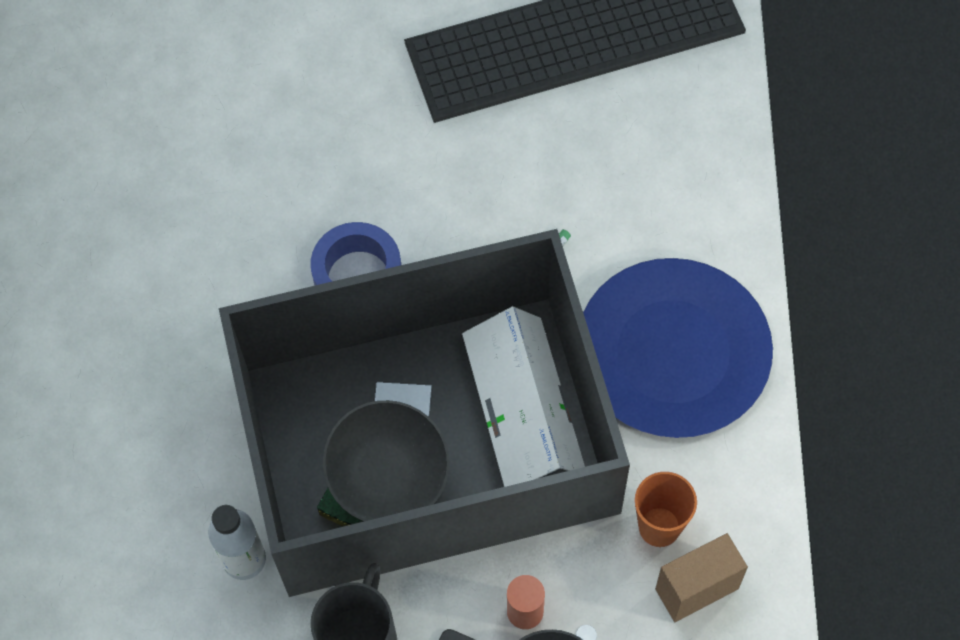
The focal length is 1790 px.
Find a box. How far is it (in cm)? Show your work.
Location: (522, 397)
Opposite edges: (499, 313), (544, 476)
Size in pixels = sqrt((544 - 499)**2 + (476 - 313)**2) = 169 px
Real size ~ 20.8 cm
Depth = focal length * real size / size in pixels = 1790 * 20.8 / 169 = 220.3 cm
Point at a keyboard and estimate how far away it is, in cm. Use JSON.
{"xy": [556, 47], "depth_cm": 236.1}
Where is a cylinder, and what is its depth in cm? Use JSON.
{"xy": [525, 602], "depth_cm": 199.1}
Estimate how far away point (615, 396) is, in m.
2.158
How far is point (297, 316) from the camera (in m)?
2.089
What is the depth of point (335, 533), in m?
1.929
